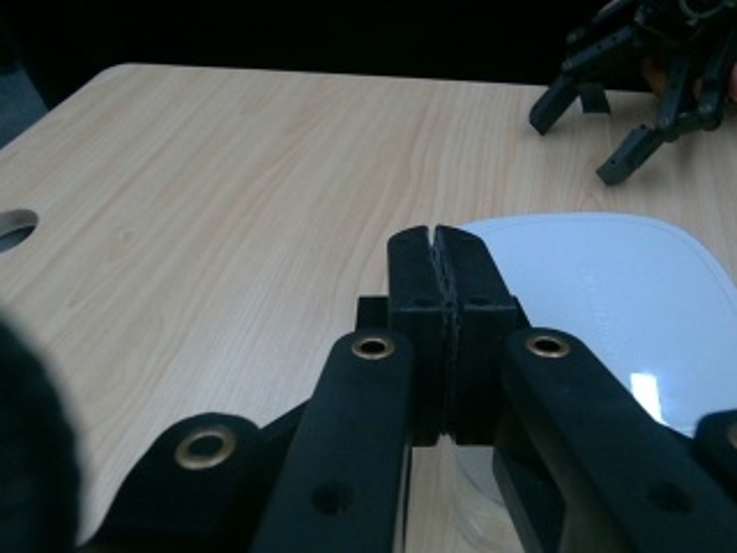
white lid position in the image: (622,309)
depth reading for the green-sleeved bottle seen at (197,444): not in frame
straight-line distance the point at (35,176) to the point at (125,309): 7.4 inches
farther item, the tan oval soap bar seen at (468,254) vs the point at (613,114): not found
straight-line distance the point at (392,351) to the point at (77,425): 9.5 inches
